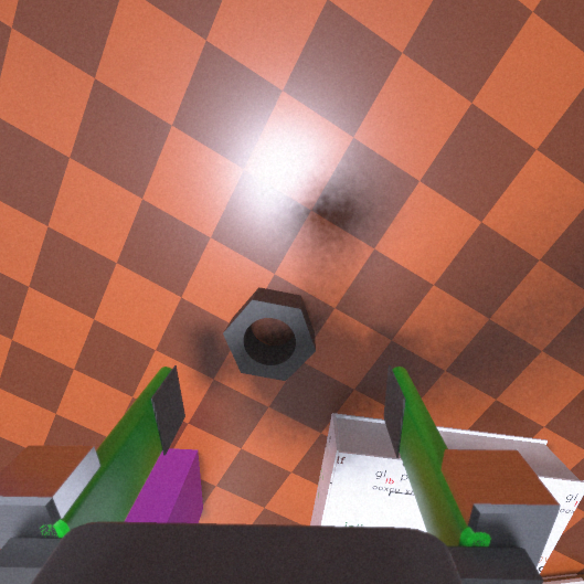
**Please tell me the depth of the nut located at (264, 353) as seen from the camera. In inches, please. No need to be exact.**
6

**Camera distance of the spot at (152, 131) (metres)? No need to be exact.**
0.14

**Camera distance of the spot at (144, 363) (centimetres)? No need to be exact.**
17

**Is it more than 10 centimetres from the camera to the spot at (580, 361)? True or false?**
true

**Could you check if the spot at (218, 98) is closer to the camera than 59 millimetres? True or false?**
false

